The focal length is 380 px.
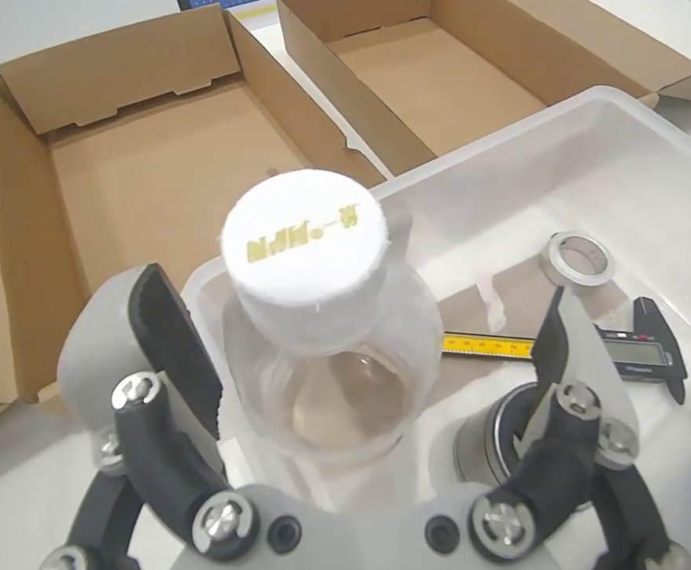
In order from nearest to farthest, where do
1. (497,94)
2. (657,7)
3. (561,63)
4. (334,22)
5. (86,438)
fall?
(86,438), (561,63), (497,94), (334,22), (657,7)

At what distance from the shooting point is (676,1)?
1.735ft

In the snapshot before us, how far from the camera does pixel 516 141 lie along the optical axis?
0.738ft

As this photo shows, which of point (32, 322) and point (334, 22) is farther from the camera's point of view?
point (334, 22)

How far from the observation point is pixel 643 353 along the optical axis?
228mm

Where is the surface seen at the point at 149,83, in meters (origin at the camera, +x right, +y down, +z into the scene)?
(-0.195, -0.200, 0.367)

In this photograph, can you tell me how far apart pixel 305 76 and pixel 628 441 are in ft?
1.437

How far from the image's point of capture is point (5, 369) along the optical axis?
0.587 ft

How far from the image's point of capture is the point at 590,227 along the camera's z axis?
29.7cm

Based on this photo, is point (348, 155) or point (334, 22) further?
point (334, 22)

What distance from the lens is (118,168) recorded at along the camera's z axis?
0.336 metres

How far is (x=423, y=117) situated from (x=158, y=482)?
0.376 m

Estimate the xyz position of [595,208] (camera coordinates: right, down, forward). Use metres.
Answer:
(0.209, -0.064, 0.299)

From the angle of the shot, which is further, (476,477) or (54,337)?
(54,337)

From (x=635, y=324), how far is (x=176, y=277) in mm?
328

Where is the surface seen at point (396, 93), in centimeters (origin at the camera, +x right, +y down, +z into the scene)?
(5.4, -20.4, 38.8)

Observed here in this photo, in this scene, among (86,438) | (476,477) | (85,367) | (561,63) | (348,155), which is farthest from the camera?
(561,63)

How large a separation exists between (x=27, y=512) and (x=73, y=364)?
19.0 cm

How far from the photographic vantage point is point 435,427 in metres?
0.224

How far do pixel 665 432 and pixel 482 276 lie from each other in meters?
0.148

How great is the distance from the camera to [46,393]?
0.176 meters

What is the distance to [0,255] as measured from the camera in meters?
0.212

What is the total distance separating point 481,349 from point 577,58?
30.1 cm
